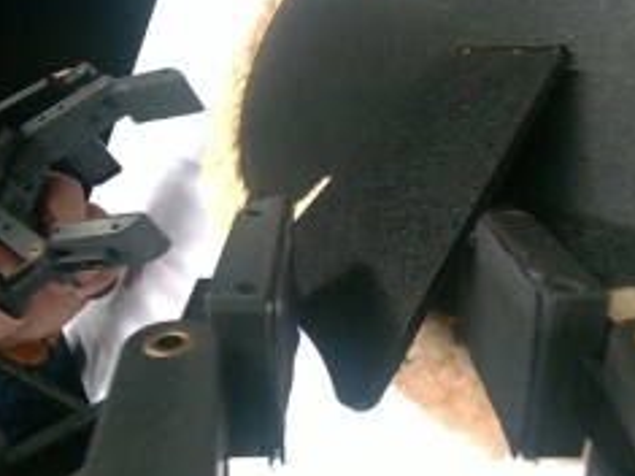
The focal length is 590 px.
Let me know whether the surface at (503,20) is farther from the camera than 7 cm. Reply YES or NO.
YES.

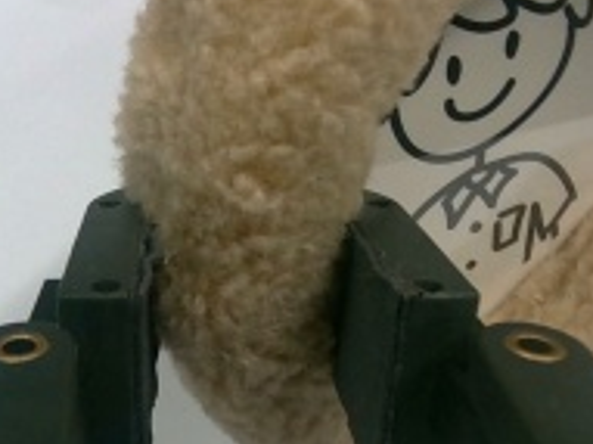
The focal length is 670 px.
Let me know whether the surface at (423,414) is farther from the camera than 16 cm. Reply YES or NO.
NO.

